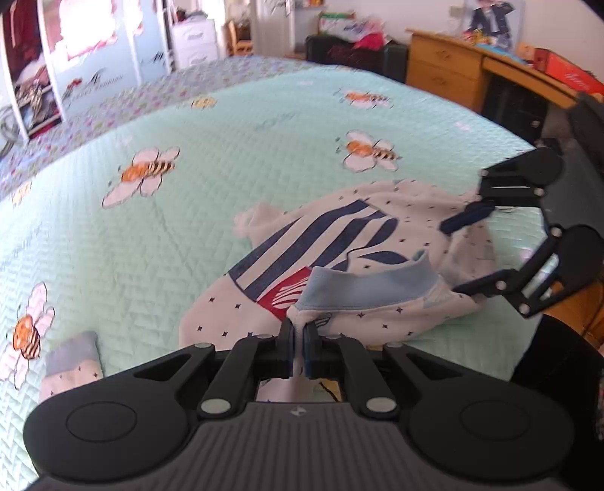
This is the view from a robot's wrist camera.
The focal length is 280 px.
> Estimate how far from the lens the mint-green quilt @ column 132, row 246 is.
30.0 cm
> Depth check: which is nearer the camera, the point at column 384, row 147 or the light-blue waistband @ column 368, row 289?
the light-blue waistband @ column 368, row 289
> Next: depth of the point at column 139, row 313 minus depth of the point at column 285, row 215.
-5.1 cm
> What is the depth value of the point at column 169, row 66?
175.4 cm
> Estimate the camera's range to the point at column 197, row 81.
92.1 cm
